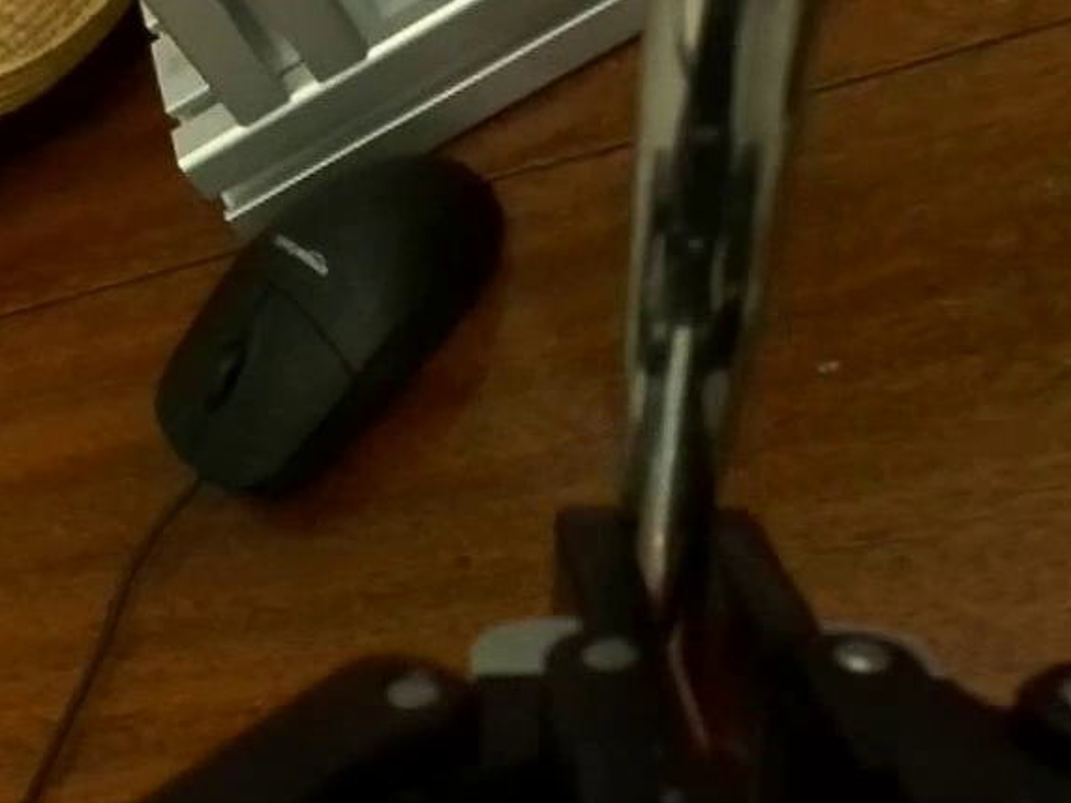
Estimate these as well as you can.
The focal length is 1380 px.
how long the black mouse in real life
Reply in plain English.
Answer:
Looks like 4.0 in.
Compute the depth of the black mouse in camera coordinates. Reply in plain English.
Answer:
I'd estimate 13.1 in.
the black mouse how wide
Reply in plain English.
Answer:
Maybe 2.2 in.
